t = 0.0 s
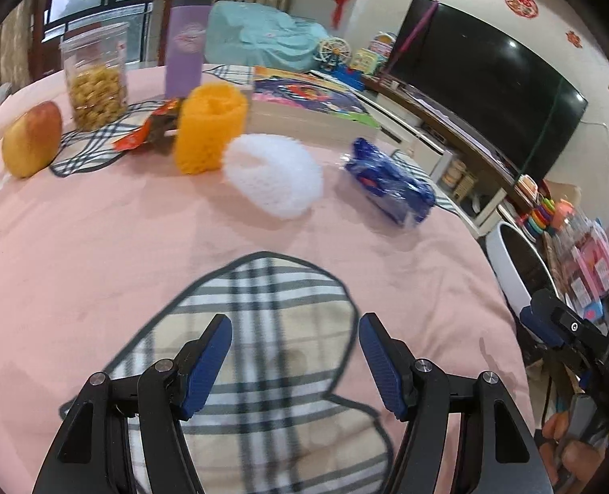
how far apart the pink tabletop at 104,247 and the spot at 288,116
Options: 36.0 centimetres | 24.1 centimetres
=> 24.1 centimetres
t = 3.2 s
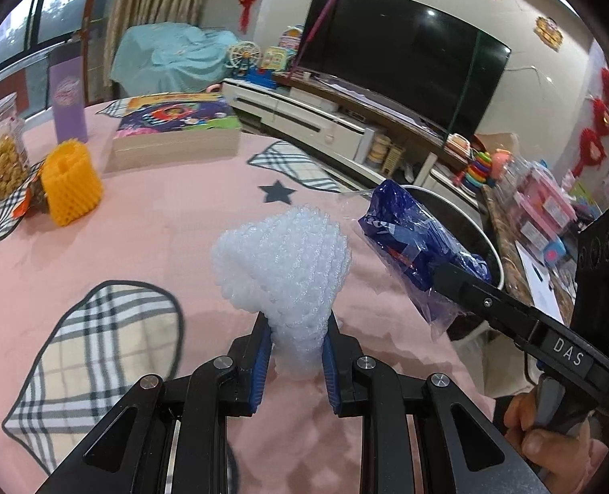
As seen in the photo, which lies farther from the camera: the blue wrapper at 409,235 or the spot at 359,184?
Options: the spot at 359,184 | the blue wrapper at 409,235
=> the spot at 359,184
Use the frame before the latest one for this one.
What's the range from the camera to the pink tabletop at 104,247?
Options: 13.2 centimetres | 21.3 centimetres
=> 13.2 centimetres
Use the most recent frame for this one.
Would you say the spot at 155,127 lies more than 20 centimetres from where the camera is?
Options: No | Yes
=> Yes
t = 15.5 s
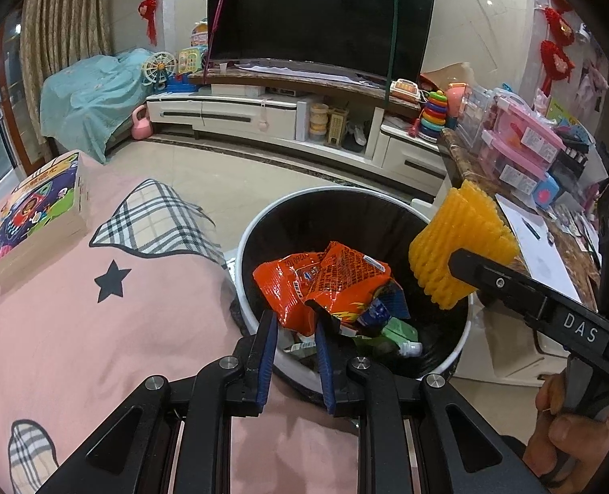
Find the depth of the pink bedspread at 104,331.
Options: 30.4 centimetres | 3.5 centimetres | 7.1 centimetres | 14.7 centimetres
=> 14.7 centimetres
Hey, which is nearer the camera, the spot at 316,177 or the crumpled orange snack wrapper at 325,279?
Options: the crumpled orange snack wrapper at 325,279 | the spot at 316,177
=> the crumpled orange snack wrapper at 325,279
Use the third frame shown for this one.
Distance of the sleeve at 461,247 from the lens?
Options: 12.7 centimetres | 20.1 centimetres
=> 12.7 centimetres
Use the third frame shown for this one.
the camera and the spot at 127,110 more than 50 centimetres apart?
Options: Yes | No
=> Yes
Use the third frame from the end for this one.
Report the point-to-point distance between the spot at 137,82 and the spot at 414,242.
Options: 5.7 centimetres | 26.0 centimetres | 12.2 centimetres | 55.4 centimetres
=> 55.4 centimetres
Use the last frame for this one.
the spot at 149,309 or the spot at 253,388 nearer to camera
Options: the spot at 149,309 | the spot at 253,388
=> the spot at 253,388
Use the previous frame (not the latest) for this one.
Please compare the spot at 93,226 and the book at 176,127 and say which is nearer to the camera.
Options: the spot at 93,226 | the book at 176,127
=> the spot at 93,226
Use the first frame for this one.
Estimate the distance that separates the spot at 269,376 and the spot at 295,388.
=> 1.6 centimetres
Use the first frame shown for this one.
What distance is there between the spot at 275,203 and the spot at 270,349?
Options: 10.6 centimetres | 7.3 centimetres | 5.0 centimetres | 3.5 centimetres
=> 10.6 centimetres
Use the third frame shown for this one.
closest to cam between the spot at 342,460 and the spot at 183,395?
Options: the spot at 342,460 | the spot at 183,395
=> the spot at 183,395
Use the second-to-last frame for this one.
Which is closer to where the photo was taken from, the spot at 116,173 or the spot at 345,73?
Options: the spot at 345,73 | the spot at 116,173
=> the spot at 116,173
